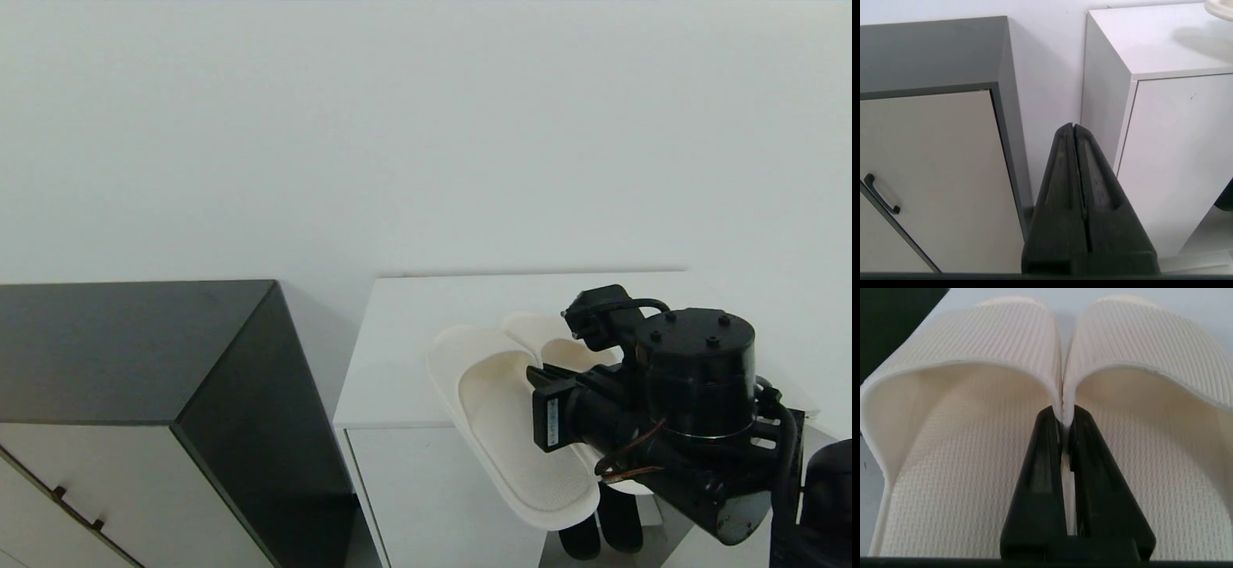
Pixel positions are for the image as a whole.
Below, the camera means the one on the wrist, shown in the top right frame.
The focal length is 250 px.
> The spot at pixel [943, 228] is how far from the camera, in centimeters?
The depth is 55.8 cm.
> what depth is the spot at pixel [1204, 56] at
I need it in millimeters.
354 mm, roughly.
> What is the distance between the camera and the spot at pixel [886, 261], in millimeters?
About 664 mm.
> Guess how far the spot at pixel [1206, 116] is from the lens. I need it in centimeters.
Approximately 39.0 cm.
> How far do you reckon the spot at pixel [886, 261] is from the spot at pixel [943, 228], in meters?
It's about 0.248 m.
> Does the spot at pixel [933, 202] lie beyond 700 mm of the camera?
no
